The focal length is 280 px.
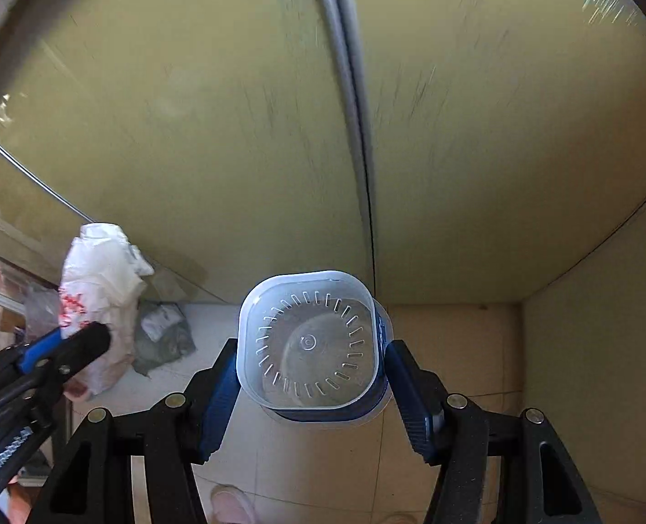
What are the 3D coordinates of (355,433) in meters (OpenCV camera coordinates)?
(0.072, 0.361, 0.511)

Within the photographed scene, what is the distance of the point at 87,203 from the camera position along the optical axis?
0.719ft

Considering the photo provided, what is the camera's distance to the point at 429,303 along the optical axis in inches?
22.33

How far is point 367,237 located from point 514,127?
0.18m

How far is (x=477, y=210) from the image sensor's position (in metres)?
0.21

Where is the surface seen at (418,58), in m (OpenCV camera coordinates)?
(0.046, -0.096, 0.101)

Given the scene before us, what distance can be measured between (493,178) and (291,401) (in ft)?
0.64

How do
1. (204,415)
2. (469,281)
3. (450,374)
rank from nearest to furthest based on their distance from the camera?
(204,415)
(469,281)
(450,374)

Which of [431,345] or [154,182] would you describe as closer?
[154,182]

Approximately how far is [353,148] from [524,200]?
0.493ft

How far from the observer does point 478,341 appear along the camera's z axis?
519 millimetres

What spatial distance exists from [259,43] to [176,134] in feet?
0.28

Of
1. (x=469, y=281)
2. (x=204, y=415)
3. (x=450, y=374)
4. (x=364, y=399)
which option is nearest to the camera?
(x=204, y=415)

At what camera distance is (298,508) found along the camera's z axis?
454 millimetres

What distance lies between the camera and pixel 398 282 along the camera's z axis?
1.339 feet

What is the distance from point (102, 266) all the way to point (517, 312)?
701 millimetres

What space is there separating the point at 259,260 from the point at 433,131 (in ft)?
0.89

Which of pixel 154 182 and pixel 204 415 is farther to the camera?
pixel 154 182

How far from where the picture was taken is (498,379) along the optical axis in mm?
480

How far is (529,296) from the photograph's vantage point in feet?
1.45

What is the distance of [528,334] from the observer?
1.498 feet

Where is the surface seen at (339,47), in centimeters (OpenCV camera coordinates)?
(0.8, -9.9, 10.1)
